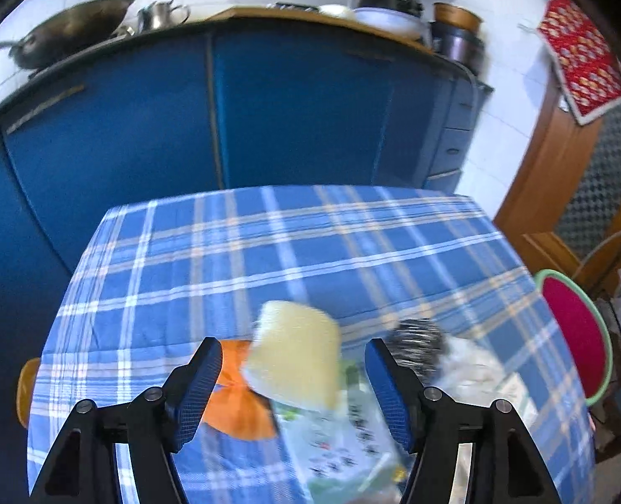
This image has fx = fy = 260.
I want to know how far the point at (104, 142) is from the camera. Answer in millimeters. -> About 292 millimeters.
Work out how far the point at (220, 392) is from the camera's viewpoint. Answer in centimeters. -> About 13.6 centimeters.
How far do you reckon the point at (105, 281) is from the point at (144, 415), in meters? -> About 0.218 meters.
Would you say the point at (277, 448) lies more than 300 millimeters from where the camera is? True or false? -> False.
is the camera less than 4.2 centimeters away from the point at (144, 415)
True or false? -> False.
